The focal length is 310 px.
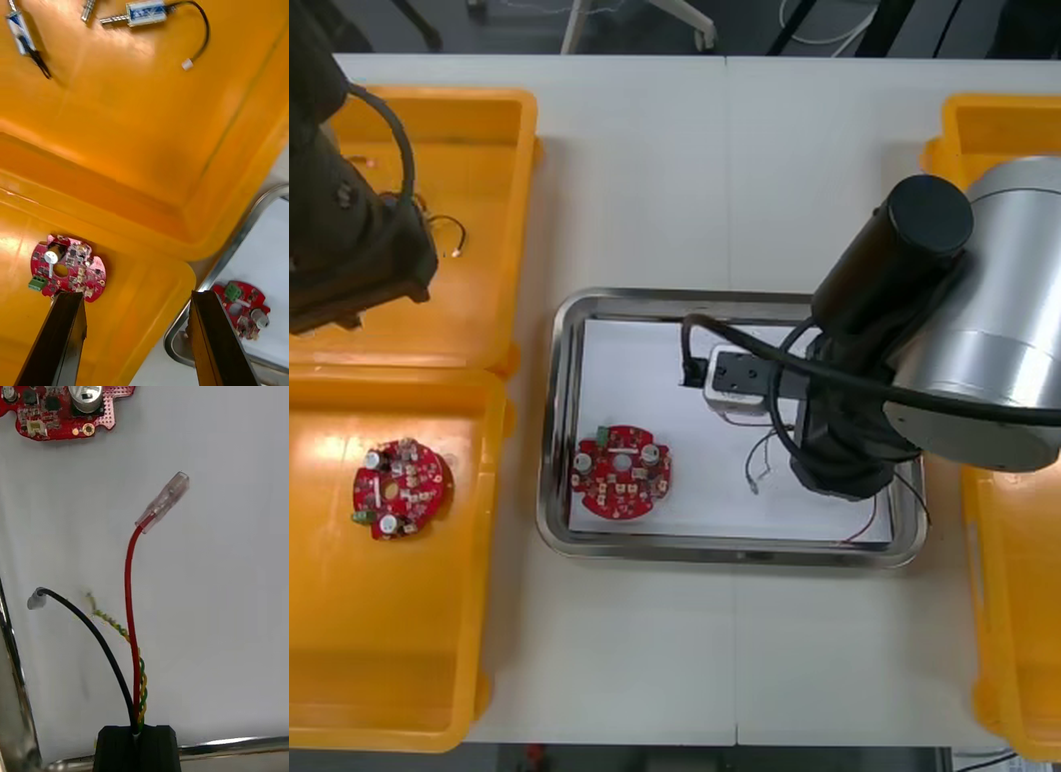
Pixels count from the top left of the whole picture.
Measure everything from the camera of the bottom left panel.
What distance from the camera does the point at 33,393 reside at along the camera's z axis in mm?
155

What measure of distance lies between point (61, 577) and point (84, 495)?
51 mm

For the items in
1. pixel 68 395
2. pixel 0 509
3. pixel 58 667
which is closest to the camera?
pixel 68 395

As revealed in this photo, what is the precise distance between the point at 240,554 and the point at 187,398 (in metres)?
0.090

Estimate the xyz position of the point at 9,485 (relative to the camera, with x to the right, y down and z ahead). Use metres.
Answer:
(-0.077, -0.053, 0.176)

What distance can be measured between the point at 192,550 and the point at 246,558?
33 millimetres

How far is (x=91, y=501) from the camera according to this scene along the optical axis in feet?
0.584

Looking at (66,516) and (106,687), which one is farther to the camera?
(106,687)

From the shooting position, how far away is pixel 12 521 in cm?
18.0

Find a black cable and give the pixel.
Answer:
[87, 623]

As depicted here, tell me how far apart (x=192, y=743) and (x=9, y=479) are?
0.209 metres

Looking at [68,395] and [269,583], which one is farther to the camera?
[269,583]

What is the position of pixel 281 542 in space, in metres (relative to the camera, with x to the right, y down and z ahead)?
(0.081, -0.021, 0.186)

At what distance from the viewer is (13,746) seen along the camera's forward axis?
0.628 ft

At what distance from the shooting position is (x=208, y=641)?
0.199 meters

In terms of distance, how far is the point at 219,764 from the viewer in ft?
0.682

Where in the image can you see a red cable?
(129, 592)

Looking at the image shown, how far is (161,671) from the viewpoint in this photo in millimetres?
203

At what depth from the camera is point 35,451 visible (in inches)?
6.74
